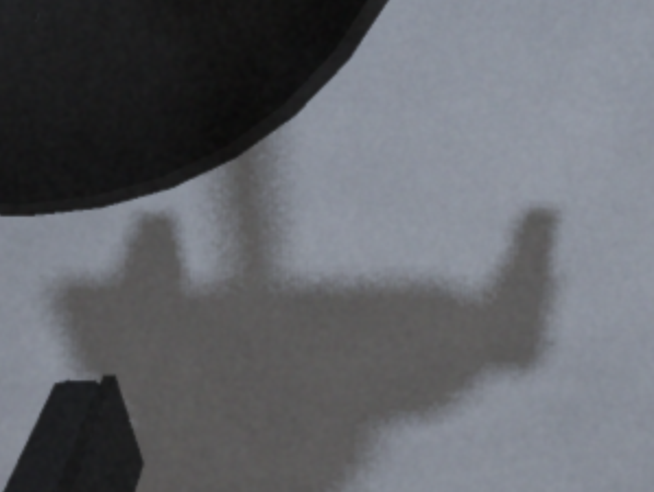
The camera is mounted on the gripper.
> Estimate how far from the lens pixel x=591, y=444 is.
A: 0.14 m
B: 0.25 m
B
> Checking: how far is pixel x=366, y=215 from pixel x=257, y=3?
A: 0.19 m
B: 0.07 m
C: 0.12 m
B
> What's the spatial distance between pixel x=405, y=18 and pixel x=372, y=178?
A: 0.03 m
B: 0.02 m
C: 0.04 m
C
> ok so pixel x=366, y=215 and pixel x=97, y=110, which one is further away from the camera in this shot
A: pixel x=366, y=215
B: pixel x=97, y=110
A
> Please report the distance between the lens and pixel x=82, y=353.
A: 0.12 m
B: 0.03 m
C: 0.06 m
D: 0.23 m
D
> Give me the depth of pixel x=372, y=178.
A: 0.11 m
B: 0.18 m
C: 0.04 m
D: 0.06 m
B
